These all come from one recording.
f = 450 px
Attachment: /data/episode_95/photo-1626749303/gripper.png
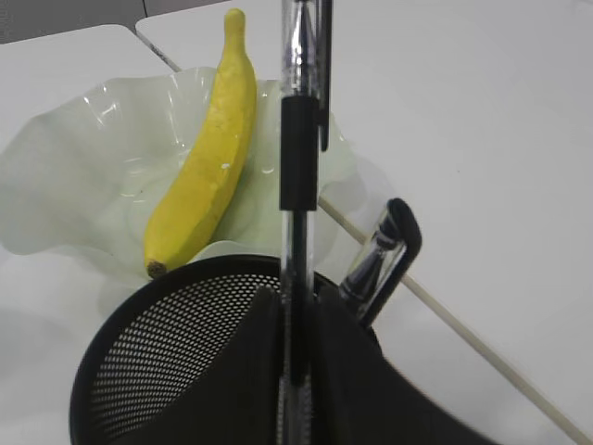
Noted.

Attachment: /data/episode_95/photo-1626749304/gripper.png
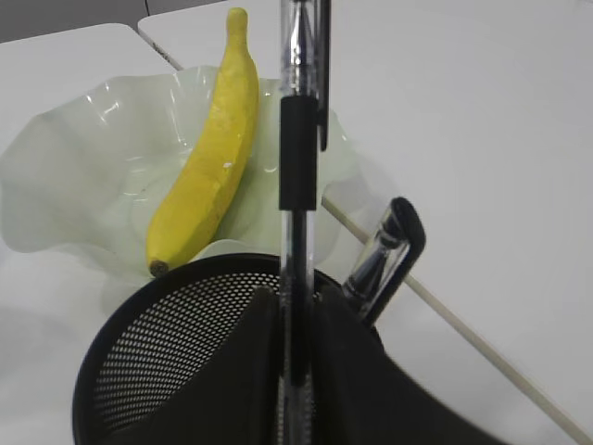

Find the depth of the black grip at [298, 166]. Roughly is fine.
~0.10 meters

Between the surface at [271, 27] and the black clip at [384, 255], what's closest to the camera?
the black clip at [384, 255]

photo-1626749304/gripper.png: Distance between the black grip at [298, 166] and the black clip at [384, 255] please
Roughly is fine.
~0.04 meters

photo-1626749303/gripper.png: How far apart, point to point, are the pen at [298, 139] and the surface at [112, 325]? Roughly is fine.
~0.09 meters

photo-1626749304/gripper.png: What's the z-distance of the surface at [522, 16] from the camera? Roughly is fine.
~0.65 meters

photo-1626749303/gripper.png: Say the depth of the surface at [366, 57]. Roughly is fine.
~0.55 meters

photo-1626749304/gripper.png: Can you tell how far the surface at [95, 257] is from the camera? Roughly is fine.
~0.29 meters

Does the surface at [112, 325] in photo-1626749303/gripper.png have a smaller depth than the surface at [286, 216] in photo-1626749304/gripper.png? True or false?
false

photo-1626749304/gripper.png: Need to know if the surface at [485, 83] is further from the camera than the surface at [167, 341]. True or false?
true

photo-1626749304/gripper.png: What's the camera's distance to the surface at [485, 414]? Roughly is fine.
~0.22 meters

